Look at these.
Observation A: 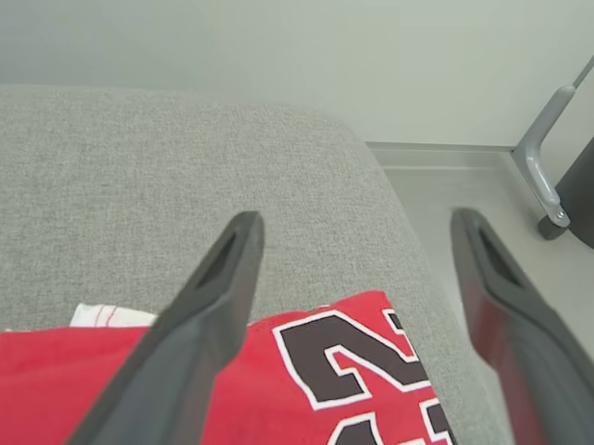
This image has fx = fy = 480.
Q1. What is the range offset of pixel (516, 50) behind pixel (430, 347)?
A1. ~0.467 meters

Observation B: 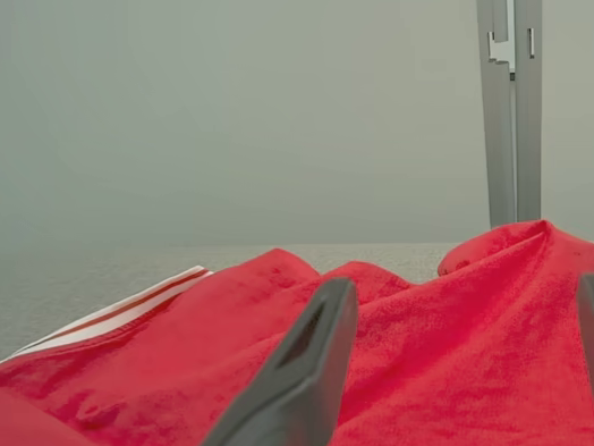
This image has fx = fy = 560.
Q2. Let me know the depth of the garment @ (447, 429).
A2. ~0.262 meters

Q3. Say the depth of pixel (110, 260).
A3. ~0.580 meters

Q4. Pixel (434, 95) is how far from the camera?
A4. ~0.710 meters

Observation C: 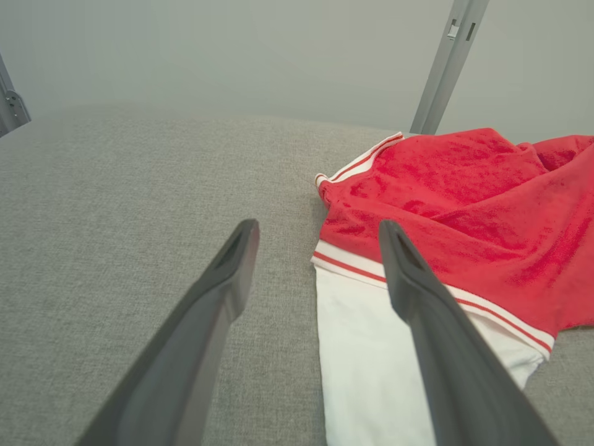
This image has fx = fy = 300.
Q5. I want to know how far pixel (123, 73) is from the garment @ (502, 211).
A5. ~0.776 meters

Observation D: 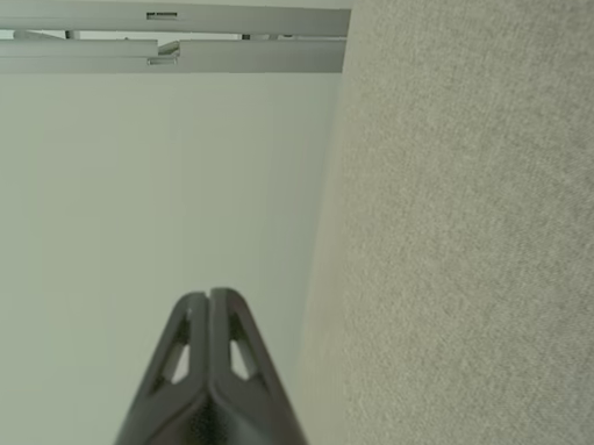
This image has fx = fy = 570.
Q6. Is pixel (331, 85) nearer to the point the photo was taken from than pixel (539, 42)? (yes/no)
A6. no

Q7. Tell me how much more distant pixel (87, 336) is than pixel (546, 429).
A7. ~0.619 meters

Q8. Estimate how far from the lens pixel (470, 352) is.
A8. ~0.242 meters

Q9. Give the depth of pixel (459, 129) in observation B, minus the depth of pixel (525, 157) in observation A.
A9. -0.262 meters

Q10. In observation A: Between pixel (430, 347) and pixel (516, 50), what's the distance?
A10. ~0.664 meters

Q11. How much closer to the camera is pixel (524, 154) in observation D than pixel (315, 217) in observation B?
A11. 0.629 meters

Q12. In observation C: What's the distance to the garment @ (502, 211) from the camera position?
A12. ~0.244 meters

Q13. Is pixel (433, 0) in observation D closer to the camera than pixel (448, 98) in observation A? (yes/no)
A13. yes

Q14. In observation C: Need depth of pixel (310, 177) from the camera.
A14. ~0.296 meters

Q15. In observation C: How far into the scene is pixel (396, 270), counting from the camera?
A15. ~0.083 meters

